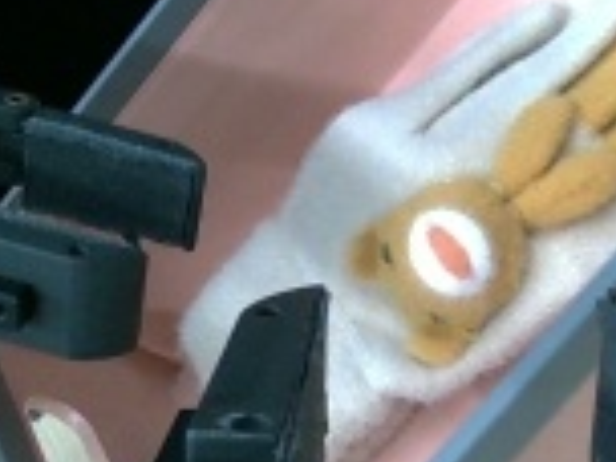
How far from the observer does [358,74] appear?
327mm

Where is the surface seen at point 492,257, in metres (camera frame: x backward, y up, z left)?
(-0.218, -0.007, -0.046)

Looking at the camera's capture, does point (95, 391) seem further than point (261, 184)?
No

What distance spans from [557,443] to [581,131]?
9.4 centimetres

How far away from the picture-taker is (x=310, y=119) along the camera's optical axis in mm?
326

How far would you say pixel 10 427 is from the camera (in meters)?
0.26

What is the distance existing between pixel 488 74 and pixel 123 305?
143 mm

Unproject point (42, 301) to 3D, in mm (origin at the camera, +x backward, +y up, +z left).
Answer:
(-165, -13, 48)

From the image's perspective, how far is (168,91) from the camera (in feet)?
0.98

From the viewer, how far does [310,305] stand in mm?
95

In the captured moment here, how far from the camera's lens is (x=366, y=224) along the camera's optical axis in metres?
0.24

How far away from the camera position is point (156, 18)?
28.8 centimetres

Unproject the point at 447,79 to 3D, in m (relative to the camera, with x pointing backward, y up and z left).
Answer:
(-0.262, 0.045, -0.042)

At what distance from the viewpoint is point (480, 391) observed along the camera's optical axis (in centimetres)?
24.5

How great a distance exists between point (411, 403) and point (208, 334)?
7.0cm

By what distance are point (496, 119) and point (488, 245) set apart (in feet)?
0.15

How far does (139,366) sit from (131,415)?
2.3cm

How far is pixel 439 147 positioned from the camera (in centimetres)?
24.8

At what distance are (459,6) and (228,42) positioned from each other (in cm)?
9.0
